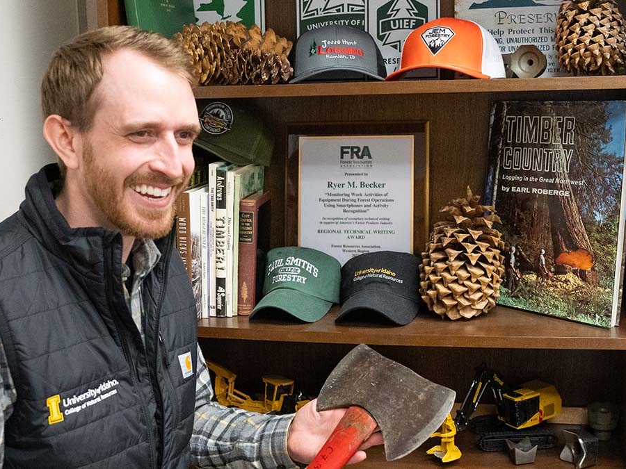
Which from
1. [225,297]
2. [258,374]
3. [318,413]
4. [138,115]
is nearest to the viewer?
[138,115]

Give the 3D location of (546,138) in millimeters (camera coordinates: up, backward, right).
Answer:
(210, -1689, 511)

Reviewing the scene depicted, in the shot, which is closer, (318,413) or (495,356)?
(318,413)

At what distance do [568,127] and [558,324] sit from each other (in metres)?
0.42

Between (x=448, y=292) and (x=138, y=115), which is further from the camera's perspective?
(x=448, y=292)

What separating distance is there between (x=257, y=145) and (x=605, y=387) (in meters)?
1.02

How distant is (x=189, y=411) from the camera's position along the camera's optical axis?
1.37 m

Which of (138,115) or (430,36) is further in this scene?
(430,36)

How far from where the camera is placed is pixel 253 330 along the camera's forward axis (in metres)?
1.64

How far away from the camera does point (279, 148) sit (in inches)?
75.9

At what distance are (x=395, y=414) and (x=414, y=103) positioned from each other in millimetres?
809

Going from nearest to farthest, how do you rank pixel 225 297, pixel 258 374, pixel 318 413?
pixel 318 413, pixel 225 297, pixel 258 374

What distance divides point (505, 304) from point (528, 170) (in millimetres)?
307

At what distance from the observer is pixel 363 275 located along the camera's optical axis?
174cm

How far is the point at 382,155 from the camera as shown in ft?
6.05

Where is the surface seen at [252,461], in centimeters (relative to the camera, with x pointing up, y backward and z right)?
(-42, -145, -11)

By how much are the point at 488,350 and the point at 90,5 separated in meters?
1.33

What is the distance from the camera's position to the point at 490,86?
150 centimetres

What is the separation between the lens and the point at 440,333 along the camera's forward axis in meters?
1.58

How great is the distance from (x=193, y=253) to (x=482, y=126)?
74 centimetres

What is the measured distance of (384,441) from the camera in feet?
4.35

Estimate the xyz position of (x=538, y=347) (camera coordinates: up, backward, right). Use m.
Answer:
(-0.23, -1.54, 0.45)

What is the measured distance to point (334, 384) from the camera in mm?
1449
